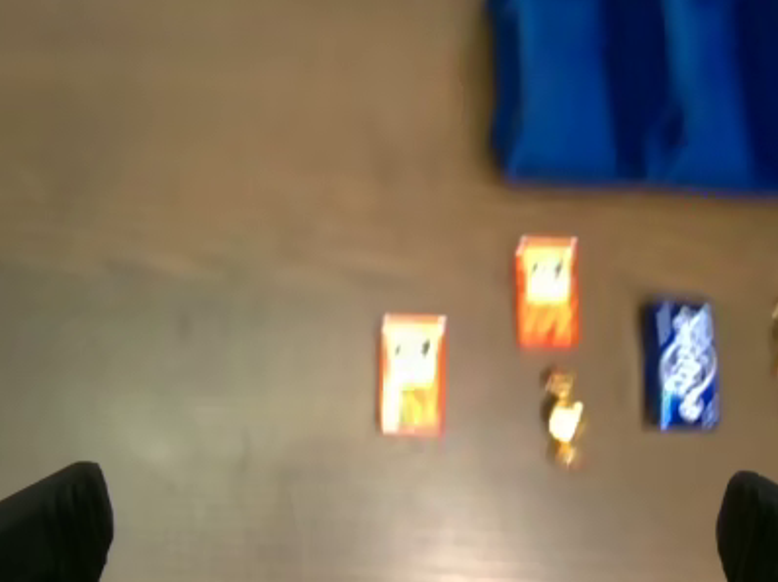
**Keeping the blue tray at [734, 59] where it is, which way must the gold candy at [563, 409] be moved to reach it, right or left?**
Right

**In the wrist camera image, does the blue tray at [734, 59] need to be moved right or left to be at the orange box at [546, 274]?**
Left

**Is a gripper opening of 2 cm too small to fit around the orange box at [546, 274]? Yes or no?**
Yes

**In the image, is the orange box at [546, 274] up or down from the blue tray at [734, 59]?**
Down

